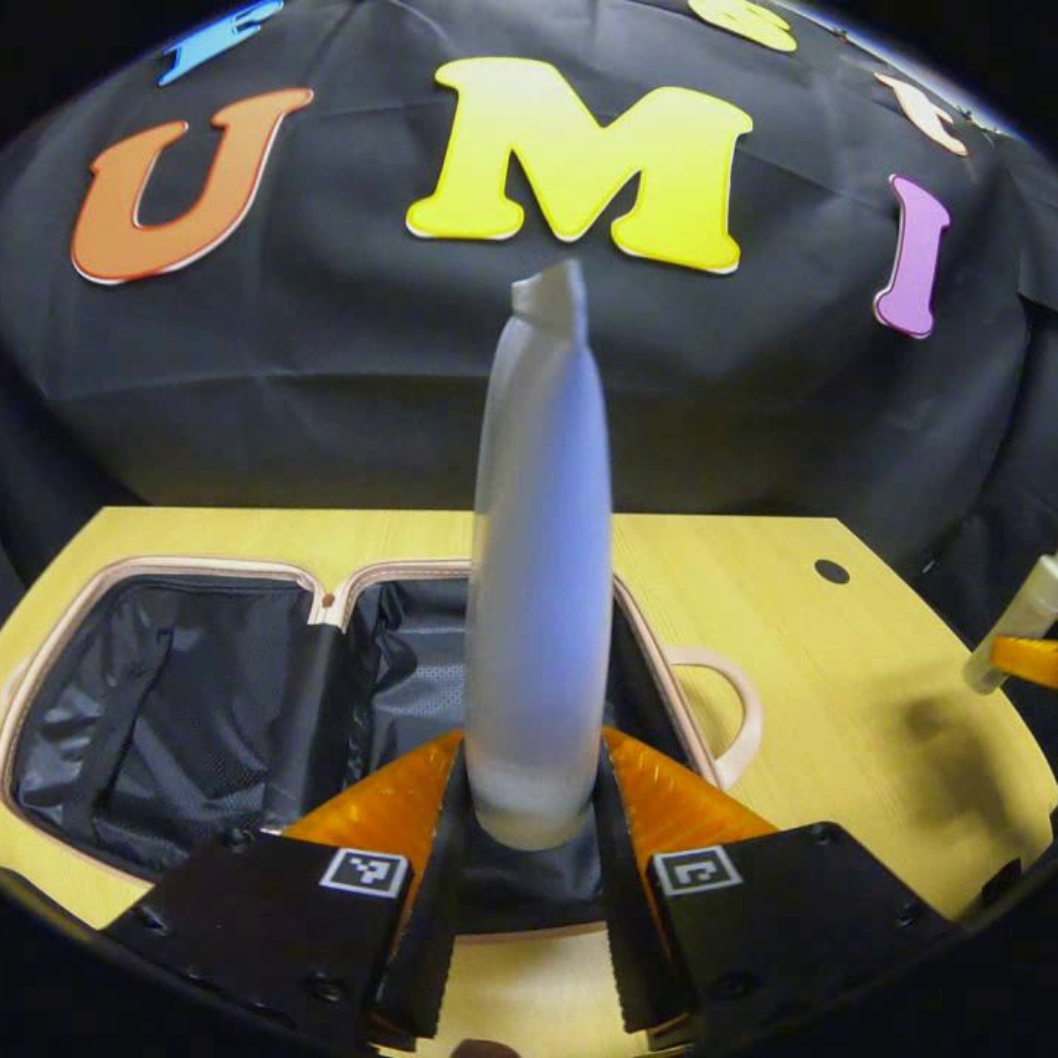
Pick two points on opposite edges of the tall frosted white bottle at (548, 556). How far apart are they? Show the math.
Actual size ≈ 2.8 cm
Edges: (472, 553), (611, 560)
Size in pixels = √((611 - 472)² + (560 - 553)²) = 139 px
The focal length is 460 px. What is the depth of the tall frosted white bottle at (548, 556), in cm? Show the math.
Depth = focal length · actual size / size in pixels = 460 · 2.8 / 139 = 9.3 cm
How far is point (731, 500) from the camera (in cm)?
58.7
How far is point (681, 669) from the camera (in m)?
0.371
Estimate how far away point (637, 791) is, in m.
0.097
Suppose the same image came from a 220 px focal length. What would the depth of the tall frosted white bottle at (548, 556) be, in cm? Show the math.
Depth = focal length · actual size / size in pixels = 220 · 2.8 / 139 = 4.4 cm
